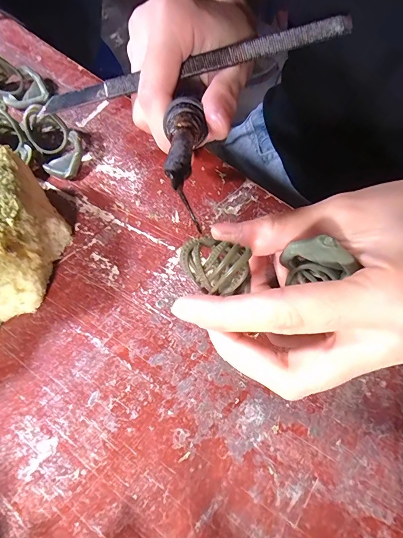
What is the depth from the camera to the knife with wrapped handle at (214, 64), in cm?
16.9
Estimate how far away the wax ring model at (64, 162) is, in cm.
20.3
